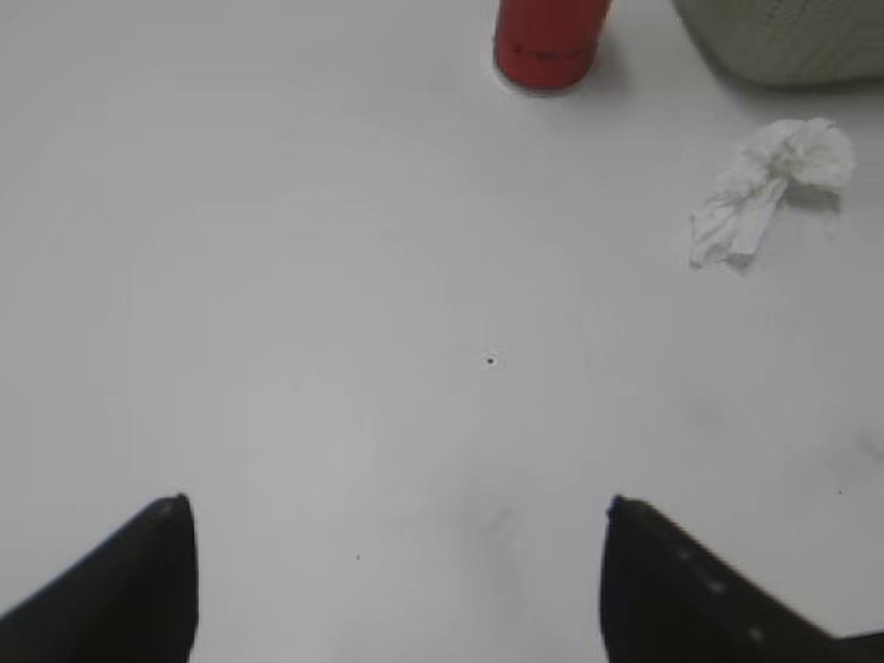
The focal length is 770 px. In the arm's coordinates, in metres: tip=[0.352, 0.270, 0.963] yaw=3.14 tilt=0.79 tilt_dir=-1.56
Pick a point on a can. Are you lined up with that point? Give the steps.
Can: at (551, 37)
Spot straight below the gripper: (390, 638)
Offset right in the picture: about 0.082 m
Offset up in the picture: about 0.289 m
Picture right, in the arm's axes = (cos(yaw), sin(yaw)) = (cos(3.14), sin(3.14)) = (-1.000, 0.002)
Picture up, in the arm's axes = (-sin(yaw), cos(yaw)) = (-0.002, -1.000)
Move = offset right * picture right + offset up * picture up = 0.082 * (-1.000, 0.002) + 0.289 * (-0.002, -1.000) = (-0.083, -0.289) m
Target = tip + move = (0.352, 0.270) + (-0.083, -0.289) = (0.269, -0.019) m
Distance to move = sqrt((-0.083)^2 + (-0.289)^2) = 0.301 m
Lined up (within 0.02 m)? 0.301 >= 0.02, so no
